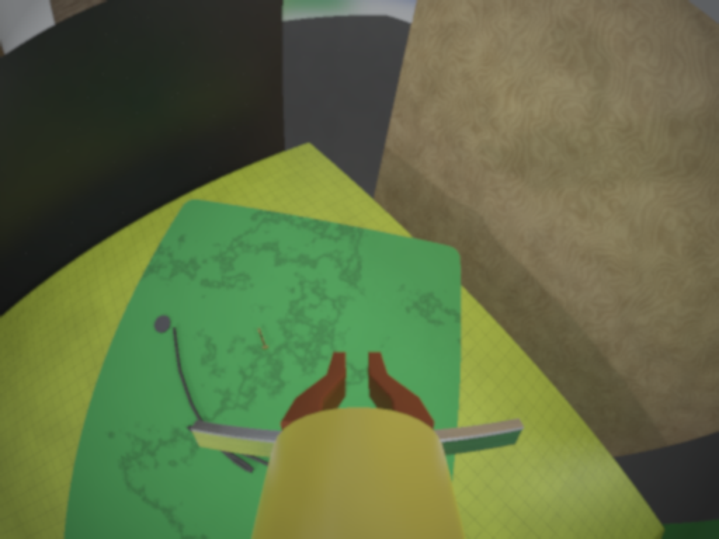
Tell me: the coin near (162, 323) or point (367, 181), which is nearer the camera? coin near (162, 323)
Tell me the distance from the viewpoint to point (666, 368). Give it in centimetres. Number only. 33.9
point (597, 284) further than 90 cm from cam No.
Is point (431, 274) more than 70 cm from where the picture was taken? No.
Let me know the depth of point (214, 188). Give it in centimetres. Number only. 44.3
I want to know how far point (75, 298) is from the coin near (162, 323). Give it in centimetres. Number only. 17.4
Is point (75, 298) more in the foreground than point (535, 132)? Yes.
